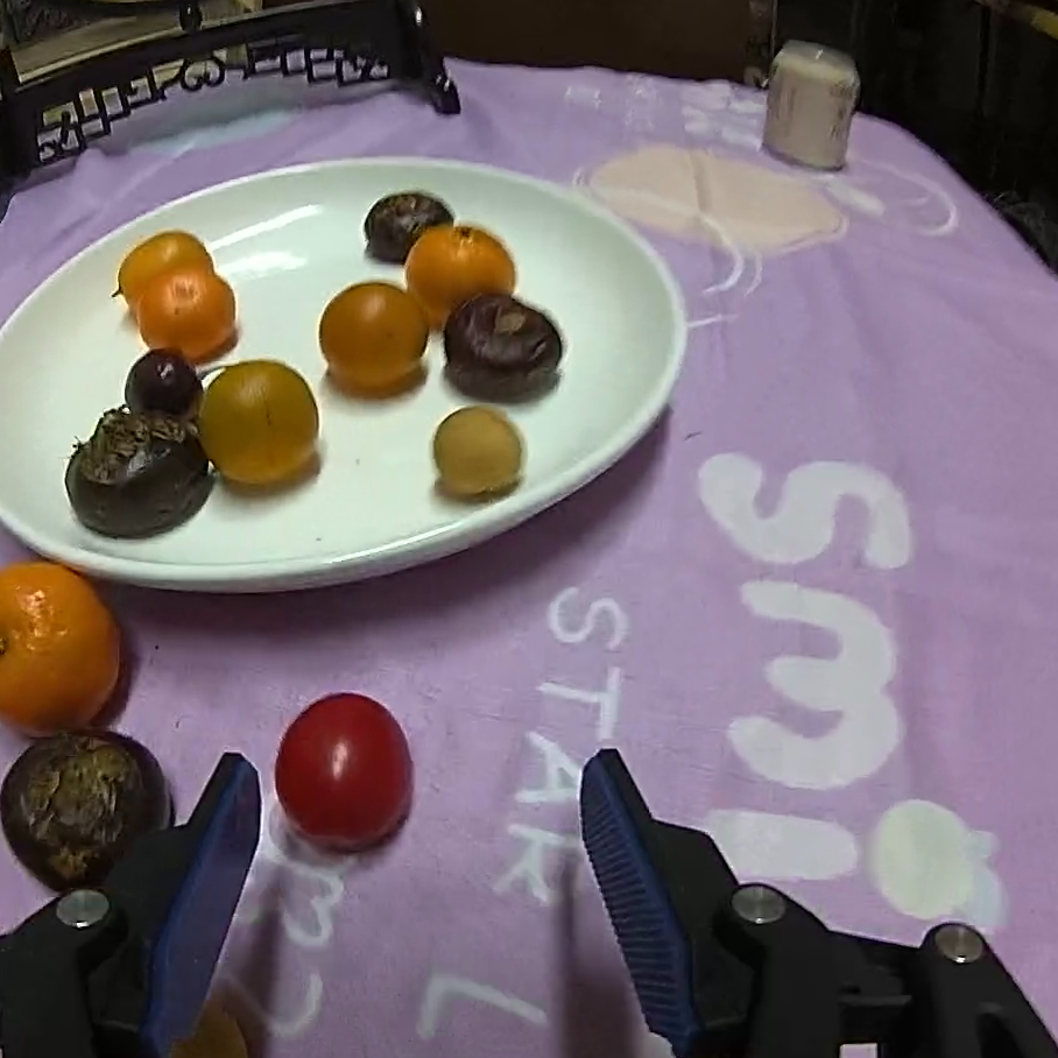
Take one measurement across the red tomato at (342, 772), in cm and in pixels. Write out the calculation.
Physical size ≈ 3.4 cm
Edge pixels: (334, 694), (352, 851)
Size in pixels = √((352 - 334)² + (851 - 694)²) = 158 px
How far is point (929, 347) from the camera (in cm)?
25.0
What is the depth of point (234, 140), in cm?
47.0
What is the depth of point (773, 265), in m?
0.294
